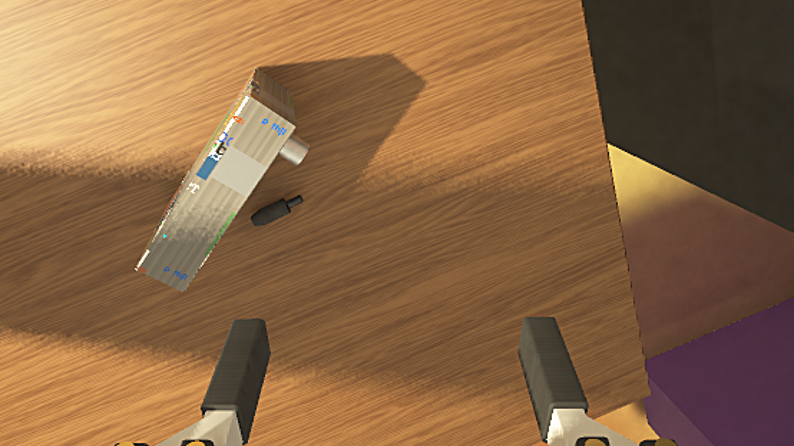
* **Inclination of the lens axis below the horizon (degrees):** 64
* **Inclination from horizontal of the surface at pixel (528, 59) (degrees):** 0
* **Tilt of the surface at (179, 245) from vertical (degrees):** 90
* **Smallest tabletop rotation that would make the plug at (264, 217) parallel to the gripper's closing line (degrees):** 23
